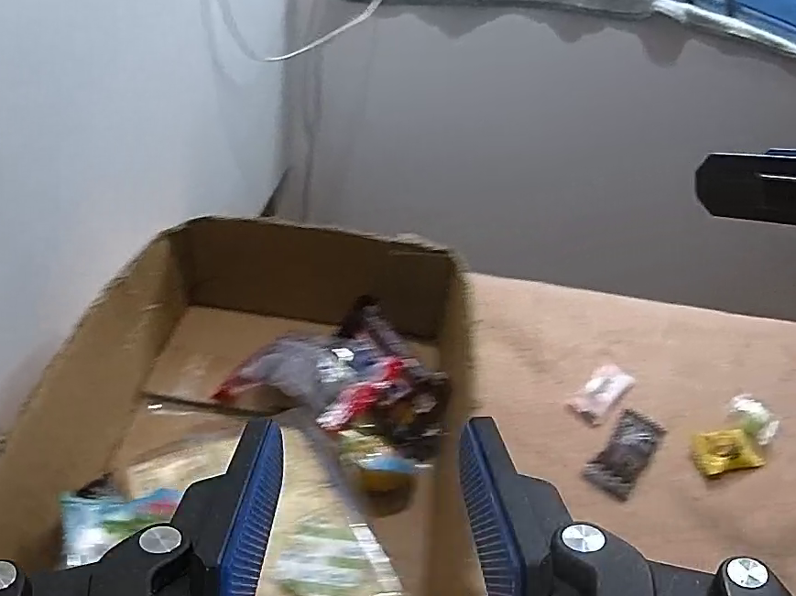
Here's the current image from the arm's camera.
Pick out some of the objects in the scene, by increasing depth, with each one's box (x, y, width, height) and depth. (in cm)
1. yellow candy: [692, 428, 73, 49], 26.2 cm
2. black candy wrapper: [583, 409, 82, 92], 26.8 cm

